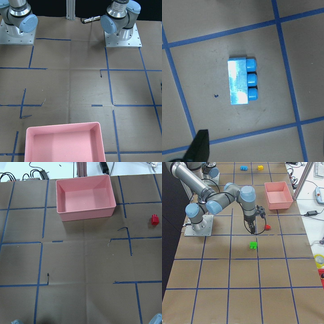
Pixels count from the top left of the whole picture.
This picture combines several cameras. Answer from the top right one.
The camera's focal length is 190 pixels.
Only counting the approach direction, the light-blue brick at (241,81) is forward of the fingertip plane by 22.7 centimeters.
